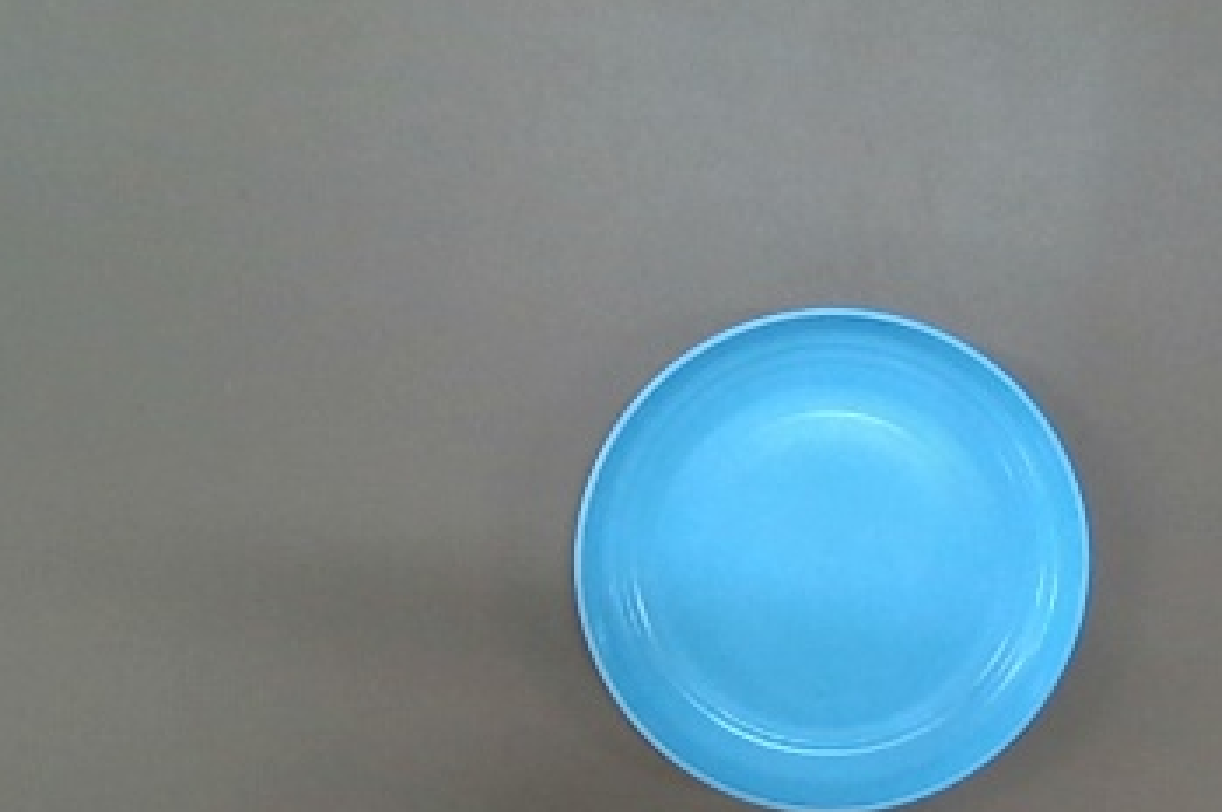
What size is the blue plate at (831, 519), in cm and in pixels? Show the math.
Real size: about 19.5 cm
Edges: (653, 740), (1009, 383)
Apparent size = sqrt((1009 - 653)^2 + (740 - 383)^2) = 504 px
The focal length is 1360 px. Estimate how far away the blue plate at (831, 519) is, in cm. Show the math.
Distance from the camera = focal length * real size / apparent size = 1360 * 19.5 / 504 = 52.6 cm
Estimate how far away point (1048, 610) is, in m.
0.530
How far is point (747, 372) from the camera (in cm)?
51.8
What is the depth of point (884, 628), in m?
0.542
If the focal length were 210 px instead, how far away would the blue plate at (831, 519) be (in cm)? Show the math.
Distance from the camera = focal length * real size / apparent size = 210 * 19.5 / 504 = 8.1 cm
